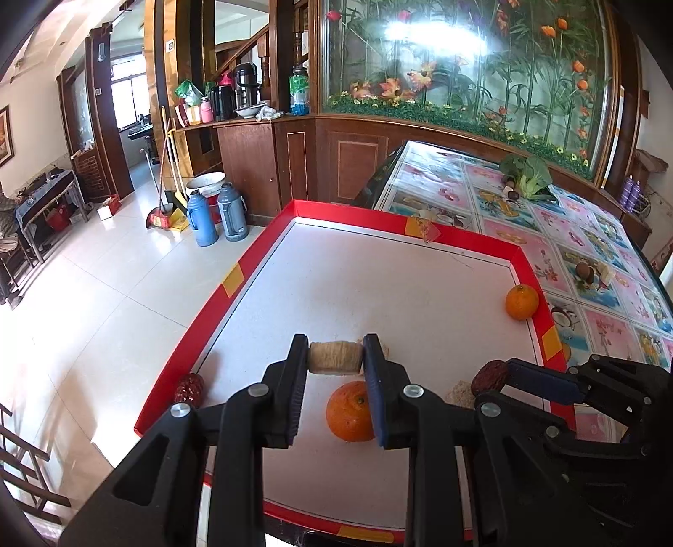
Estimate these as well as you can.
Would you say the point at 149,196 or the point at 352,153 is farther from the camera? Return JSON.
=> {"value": "point at 149,196"}
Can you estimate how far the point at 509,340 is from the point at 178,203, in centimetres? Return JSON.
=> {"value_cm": 213}
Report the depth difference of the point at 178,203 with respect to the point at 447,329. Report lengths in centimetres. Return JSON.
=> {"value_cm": 151}
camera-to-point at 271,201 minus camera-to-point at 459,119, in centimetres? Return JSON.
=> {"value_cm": 44}
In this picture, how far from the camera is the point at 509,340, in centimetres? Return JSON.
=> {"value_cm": 17}
